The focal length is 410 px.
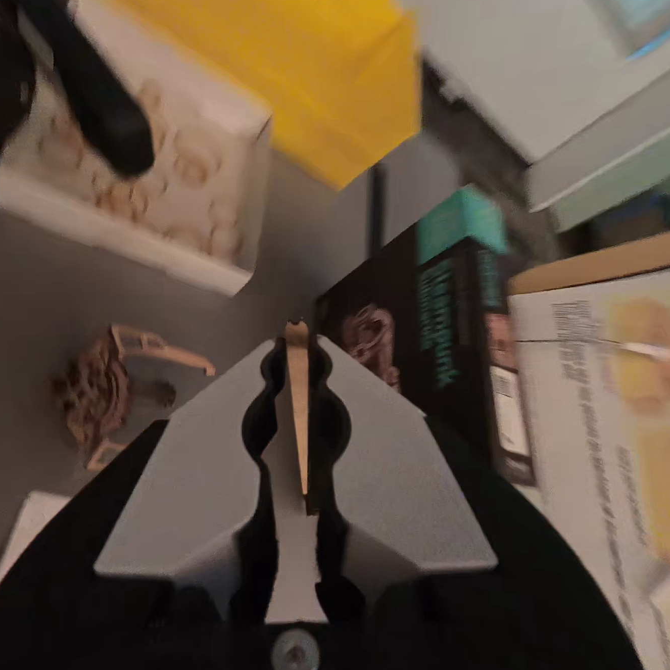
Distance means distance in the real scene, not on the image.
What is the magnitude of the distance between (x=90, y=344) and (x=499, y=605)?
10.80 inches

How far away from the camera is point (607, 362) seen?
27.2 cm

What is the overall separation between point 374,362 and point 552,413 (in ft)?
0.39

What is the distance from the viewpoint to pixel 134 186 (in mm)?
318

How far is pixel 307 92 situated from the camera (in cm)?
38.1

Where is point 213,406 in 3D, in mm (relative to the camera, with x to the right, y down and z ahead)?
(-30, 18, 95)

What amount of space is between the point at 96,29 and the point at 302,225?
0.23m

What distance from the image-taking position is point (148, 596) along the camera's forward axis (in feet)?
0.18

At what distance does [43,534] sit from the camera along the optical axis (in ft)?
0.20

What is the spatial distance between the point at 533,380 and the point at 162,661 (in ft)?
0.94

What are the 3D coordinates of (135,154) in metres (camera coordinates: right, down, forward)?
(-0.108, -0.095, 0.221)

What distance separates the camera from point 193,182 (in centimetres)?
35.6

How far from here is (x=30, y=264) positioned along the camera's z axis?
252 mm

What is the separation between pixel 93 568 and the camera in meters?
0.06

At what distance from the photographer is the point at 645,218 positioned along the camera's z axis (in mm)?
3160

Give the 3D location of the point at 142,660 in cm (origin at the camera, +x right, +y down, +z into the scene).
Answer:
(-2.4, 4.0, 4.4)
